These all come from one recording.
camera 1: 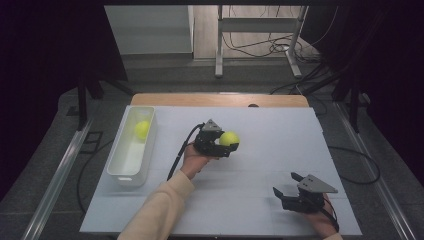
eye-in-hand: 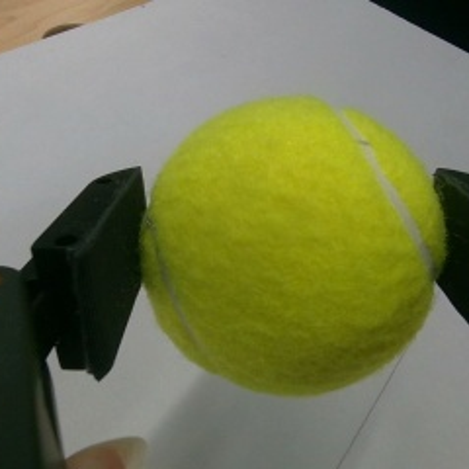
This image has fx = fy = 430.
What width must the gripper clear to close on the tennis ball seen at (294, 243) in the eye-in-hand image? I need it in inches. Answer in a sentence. To grasp the tennis ball seen at (294, 243) in the eye-in-hand image, the gripper must open about 2.5 in.
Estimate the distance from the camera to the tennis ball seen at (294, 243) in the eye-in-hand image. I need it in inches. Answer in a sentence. The distance between the camera and the tennis ball seen at (294, 243) in the eye-in-hand image comes out to 3.1 in.
